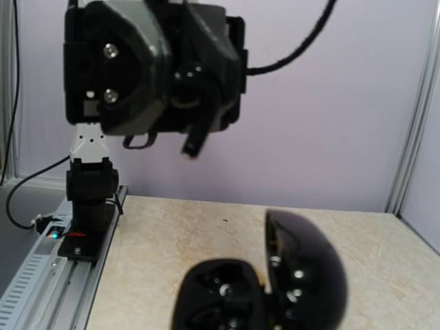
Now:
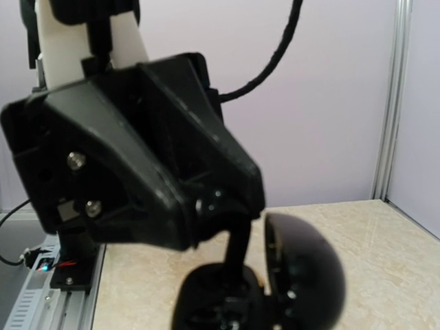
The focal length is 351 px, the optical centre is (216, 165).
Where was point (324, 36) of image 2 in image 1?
[358, 44]
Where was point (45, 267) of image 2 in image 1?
[55, 235]
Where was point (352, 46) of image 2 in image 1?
[384, 57]
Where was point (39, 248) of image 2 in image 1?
[51, 216]
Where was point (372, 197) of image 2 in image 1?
[385, 211]
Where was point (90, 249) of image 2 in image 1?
[101, 223]
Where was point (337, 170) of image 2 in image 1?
[353, 179]
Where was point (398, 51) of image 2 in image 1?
[429, 68]
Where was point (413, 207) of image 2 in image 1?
[424, 226]
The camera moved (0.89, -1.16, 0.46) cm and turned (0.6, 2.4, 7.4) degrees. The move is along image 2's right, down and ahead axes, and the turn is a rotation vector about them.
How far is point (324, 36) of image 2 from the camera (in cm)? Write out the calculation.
Match in image 1: (358, 44)
Lens distortion: too large to triangulate
Estimated depth ≈ 79.4 cm
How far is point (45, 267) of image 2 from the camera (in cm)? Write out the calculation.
Match in image 1: (55, 235)
Lens distortion: too large to triangulate
Estimated depth ≈ 58.8 cm
